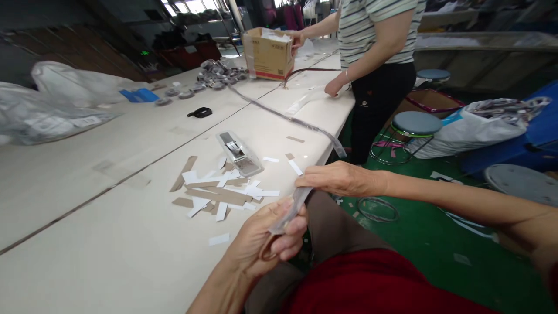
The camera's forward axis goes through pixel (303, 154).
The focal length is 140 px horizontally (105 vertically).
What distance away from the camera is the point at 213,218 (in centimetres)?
36.8

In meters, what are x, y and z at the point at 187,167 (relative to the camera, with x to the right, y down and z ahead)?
(-0.420, 0.062, 0.508)

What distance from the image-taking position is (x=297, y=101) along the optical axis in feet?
2.441

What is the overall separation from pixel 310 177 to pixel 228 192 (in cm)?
34.0

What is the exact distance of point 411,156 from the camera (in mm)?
1294

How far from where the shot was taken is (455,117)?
982mm

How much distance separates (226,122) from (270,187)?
20.48 inches

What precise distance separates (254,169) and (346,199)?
0.901 metres

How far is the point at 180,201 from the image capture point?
1.352ft

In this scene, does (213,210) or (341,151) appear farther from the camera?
(341,151)

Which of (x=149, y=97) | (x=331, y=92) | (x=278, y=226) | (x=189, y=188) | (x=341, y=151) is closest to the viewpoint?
(x=278, y=226)

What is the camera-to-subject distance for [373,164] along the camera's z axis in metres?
1.245

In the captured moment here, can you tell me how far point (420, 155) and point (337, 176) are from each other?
4.843 feet

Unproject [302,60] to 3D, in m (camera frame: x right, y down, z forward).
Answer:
(-0.008, -1.121, 1.262)

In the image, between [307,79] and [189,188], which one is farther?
[307,79]

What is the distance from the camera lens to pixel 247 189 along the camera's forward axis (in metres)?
0.419

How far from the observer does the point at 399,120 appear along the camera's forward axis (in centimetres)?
95.4

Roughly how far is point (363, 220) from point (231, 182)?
0.983 meters

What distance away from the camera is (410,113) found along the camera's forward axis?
1.035 metres

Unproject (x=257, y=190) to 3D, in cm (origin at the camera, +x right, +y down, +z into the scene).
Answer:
(-13.3, 14.0, 41.2)

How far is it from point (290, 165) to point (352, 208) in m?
0.849

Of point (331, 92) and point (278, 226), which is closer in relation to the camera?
point (278, 226)

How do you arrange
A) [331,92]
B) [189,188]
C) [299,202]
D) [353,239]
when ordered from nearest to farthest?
[299,202] → [353,239] → [189,188] → [331,92]
